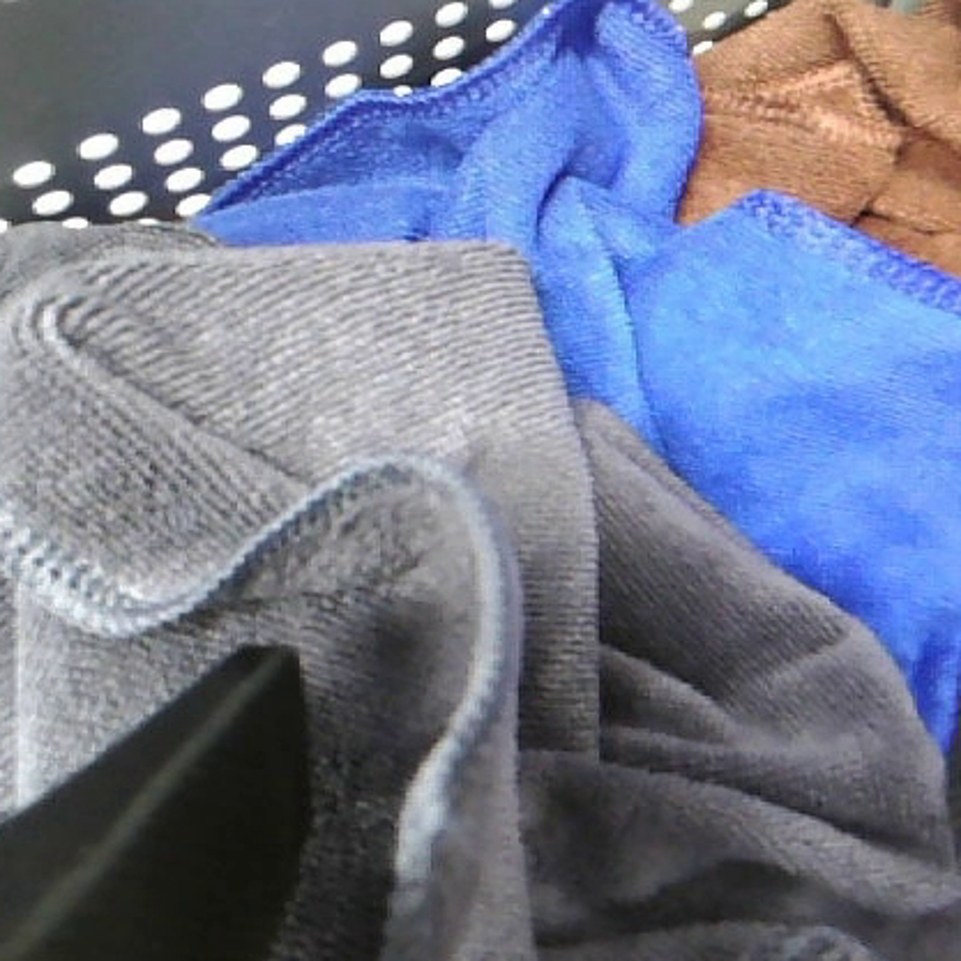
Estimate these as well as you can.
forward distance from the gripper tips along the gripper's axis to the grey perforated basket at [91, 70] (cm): 6.7
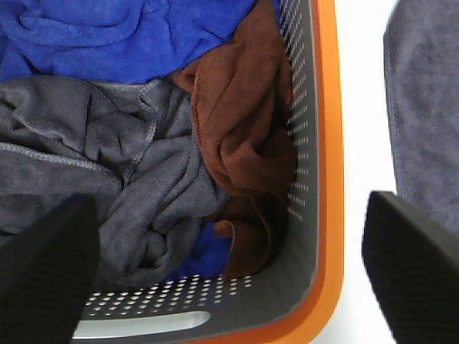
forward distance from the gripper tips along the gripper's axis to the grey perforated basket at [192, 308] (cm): 12.6
